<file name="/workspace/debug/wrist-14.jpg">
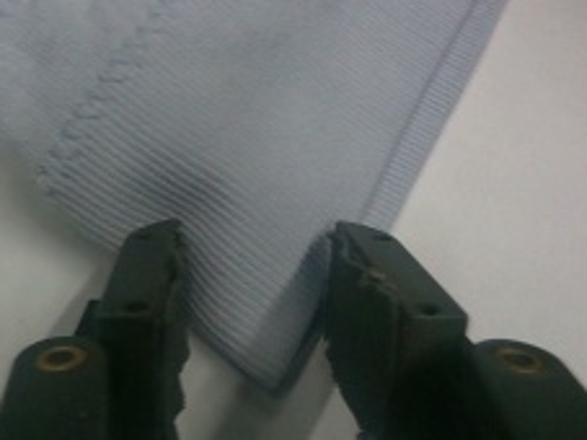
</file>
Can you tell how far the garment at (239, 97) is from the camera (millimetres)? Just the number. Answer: 113
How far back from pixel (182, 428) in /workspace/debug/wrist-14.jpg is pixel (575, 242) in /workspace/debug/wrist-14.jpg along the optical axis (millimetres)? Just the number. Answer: 30
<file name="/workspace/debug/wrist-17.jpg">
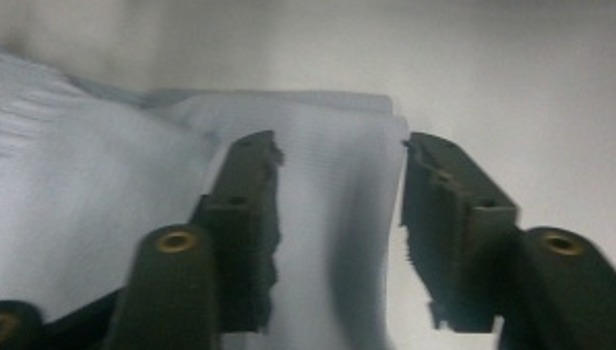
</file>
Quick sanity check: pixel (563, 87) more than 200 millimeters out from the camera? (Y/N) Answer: N
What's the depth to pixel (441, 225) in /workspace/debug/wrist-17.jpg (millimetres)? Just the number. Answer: 85
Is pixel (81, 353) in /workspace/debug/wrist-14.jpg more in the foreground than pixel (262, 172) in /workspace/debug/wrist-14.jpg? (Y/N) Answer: Y
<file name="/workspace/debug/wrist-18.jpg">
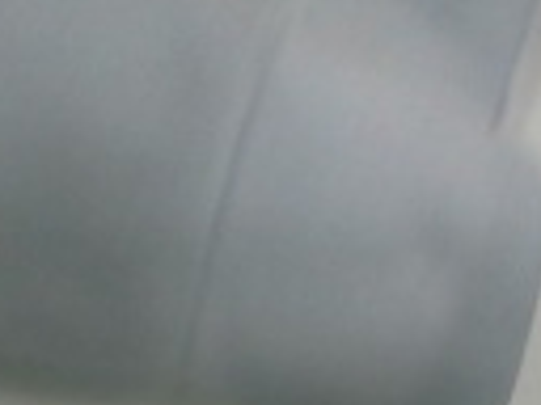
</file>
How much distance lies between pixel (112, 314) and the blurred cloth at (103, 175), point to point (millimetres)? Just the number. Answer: 29
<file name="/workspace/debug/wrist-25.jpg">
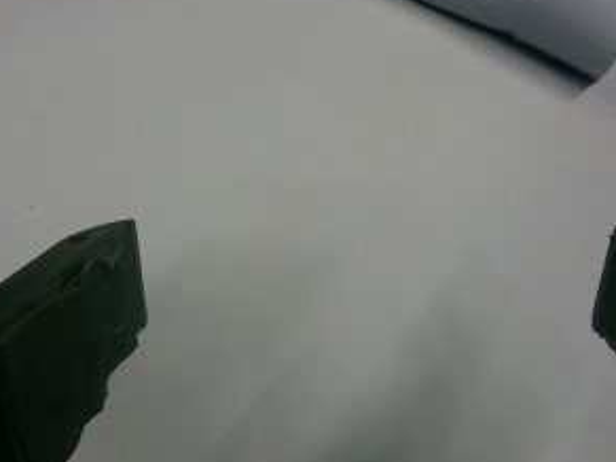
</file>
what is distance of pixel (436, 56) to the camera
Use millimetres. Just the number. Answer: 249
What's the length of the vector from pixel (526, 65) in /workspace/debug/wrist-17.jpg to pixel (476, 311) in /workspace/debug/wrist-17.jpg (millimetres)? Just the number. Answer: 120
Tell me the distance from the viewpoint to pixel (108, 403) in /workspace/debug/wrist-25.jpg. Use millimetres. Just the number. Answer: 132
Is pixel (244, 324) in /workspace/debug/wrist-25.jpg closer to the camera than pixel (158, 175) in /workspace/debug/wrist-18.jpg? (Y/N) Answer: Y
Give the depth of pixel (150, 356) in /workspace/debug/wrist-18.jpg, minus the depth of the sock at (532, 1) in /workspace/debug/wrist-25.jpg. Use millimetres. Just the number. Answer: -58
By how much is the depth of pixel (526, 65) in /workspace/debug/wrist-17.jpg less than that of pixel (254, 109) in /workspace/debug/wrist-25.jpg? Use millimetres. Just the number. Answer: 43
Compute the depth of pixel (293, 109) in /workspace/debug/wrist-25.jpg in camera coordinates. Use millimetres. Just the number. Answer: 213
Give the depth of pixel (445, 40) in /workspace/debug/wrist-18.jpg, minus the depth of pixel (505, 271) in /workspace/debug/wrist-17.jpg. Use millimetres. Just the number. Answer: 160
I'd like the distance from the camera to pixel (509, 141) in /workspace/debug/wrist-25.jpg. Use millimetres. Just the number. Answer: 214
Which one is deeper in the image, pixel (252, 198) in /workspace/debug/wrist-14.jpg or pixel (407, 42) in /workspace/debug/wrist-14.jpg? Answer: pixel (407, 42) in /workspace/debug/wrist-14.jpg
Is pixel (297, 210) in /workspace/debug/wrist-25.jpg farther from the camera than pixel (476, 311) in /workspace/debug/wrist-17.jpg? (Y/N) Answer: Y
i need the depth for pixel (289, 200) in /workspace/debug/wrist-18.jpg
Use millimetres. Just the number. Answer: 188
